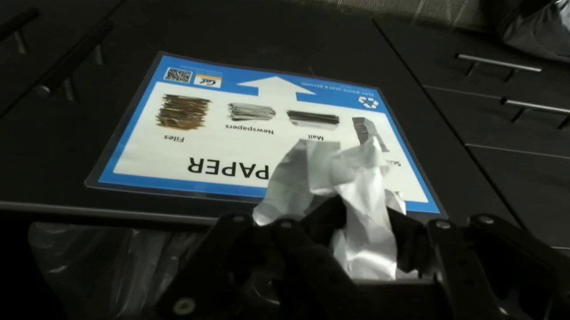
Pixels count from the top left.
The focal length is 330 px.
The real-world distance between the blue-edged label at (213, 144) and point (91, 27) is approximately 10.7 inches.
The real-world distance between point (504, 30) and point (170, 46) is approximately 26.7 inches.
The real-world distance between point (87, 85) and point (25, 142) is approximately 3.6 inches.
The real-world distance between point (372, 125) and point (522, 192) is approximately 6.5 inches.
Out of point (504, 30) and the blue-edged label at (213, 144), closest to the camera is the blue-edged label at (213, 144).
